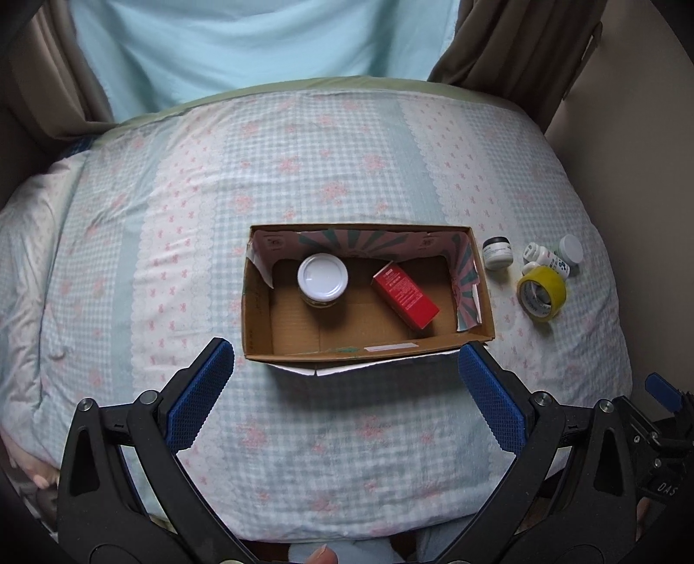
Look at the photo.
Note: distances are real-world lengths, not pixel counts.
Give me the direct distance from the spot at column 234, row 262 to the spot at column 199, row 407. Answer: about 37.1 cm
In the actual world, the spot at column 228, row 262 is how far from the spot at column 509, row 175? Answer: about 63.2 cm
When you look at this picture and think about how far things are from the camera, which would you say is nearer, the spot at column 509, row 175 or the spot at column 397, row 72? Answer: the spot at column 509, row 175
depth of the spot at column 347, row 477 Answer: about 30.3 cm
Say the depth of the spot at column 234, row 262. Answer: about 41.8 cm
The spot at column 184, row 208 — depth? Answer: about 44.9 cm
